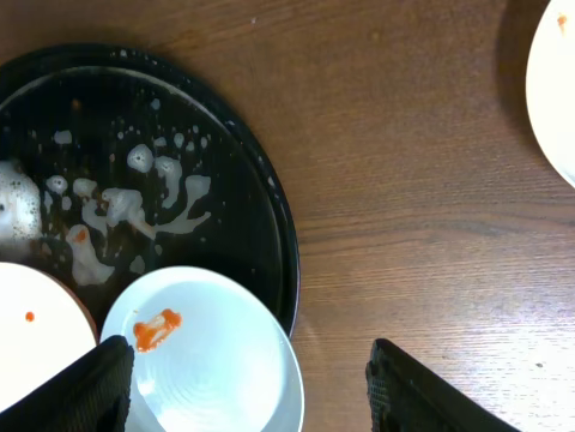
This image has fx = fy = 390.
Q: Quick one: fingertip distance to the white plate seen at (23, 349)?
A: 14.8 inches
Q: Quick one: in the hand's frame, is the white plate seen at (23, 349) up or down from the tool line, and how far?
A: 8.2 inches down
